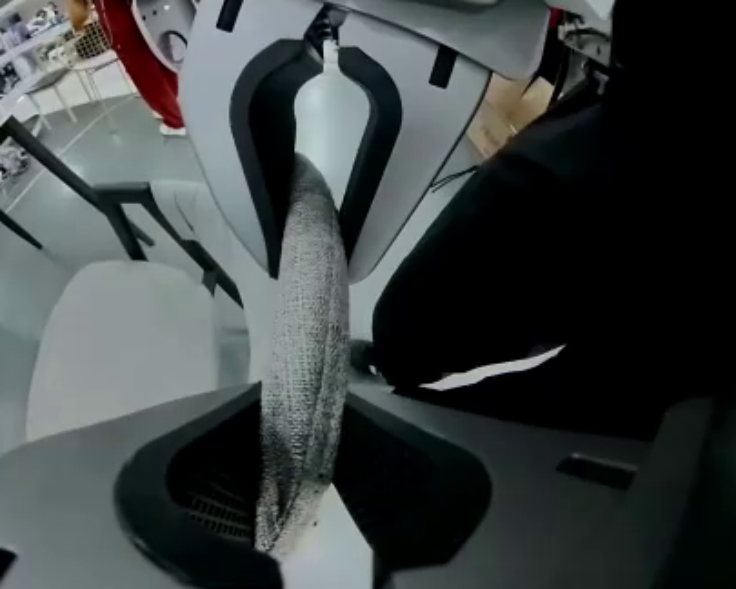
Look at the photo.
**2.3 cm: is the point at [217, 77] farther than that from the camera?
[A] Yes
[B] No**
[A] Yes

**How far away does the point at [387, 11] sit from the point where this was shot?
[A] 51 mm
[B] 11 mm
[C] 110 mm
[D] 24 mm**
[A] 51 mm

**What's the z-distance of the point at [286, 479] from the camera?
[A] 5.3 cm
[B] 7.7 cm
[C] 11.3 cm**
[B] 7.7 cm

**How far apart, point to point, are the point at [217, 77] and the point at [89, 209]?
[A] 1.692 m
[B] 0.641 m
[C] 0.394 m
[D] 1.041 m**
[A] 1.692 m

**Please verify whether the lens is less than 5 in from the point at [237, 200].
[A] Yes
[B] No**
[A] Yes

